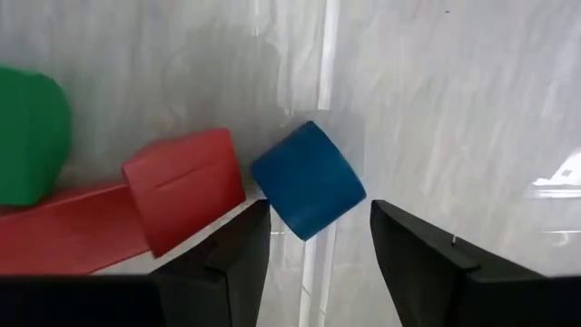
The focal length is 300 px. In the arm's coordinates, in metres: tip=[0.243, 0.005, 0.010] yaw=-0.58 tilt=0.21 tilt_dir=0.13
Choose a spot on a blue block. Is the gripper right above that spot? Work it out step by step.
Blue block: pixel (309, 190)
Where the gripper would land: (318, 213)
Offset right in the picture ≈ -0.005 m
Offset up in the picture ≈ 0.012 m
Picture right, in the arm's axes = (cos(yaw), sin(yaw)) = (cos(-0.58), sin(-0.58)) = (0.836, -0.548)
Picture up, in the arm's axes = (-sin(yaw), cos(yaw)) = (0.548, 0.836)
Move = offset right * picture right + offset up * picture up = -0.005 * (0.836, -0.548) + 0.012 * (0.548, 0.836) = (0.002, 0.013) m
New position = tip + move = (0.243, 0.005) + (0.002, 0.013) = (0.245, 0.018) m
Length of the move = sqrt(0.002^2 + 0.013^2) = 0.013 m
Lined up (within 0.02 m)? 0.013 < 0.02, so yes
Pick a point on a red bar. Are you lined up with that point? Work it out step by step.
Red bar: pixel (54, 241)
Where the gripper would land: (318, 213)
Offset right in the picture ≈ -0.089 m
Offset up in the picture ≈ -0.003 m
Picture right, in the arm's axes = (cos(yaw), sin(yaw)) = (cos(-0.58), sin(-0.58)) = (0.836, -0.548)
Picture up, in the arm's axes = (-sin(yaw), cos(yaw)) = (0.548, 0.836)
Move = offset right * picture right + offset up * picture up = -0.089 * (0.836, -0.548) + (-0.003) * (0.548, 0.836) = (-0.076, 0.046) m
New position = tip + move = (0.243, 0.005) + (-0.076, 0.046) = (0.167, 0.051) m
Length of the move = sqrt((-0.076)^2 + 0.046^2) = 0.089 m
Lined up (within 0.02 m)? 0.089 >= 0.02, so no
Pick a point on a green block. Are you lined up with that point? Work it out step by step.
Green block: pixel (33, 136)
Where the gripper would land: (318, 213)
Offset right in the picture ≈ -0.085 m
Offset up in the picture ≈ 0.031 m
Picture right, in the arm's axes = (cos(yaw), sin(yaw)) = (cos(-0.58), sin(-0.58)) = (0.836, -0.548)
Picture up, in the arm's axes = (-sin(yaw), cos(yaw)) = (0.548, 0.836)
Move = offset right * picture right + offset up * picture up = -0.085 * (0.836, -0.548) + 0.031 * (0.548, 0.836) = (-0.054, 0.072) m
New position = tip + move = (0.243, 0.005) + (-0.054, 0.072) = (0.189, 0.077) m
Length of the move = sqrt((-0.054)^2 + 0.072^2) = 0.090 m
Lined up (within 0.02 m)? 0.090 >= 0.02, so no
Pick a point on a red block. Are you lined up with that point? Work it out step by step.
Red block: pixel (186, 185)
Where the gripper would land: (318, 213)
Offset right in the picture ≈ -0.046 m
Offset up in the picture ≈ 0.013 m
Picture right, in the arm's axes = (cos(yaw), sin(yaw)) = (cos(-0.58), sin(-0.58)) = (0.836, -0.548)
Picture up, in the arm's axes = (-sin(yaw), cos(yaw)) = (0.548, 0.836)
Move = offset right * picture right + offset up * picture up = -0.046 * (0.836, -0.548) + 0.013 * (0.548, 0.836) = (-0.031, 0.036) m
New position = tip + move = (0.243, 0.005) + (-0.031, 0.036) = (0.212, 0.041) m
Length of the move = sqrt((-0.031)^2 + 0.036^2) = 0.048 m
Lined up (within 0.02 m)? 0.048 >= 0.02, so no
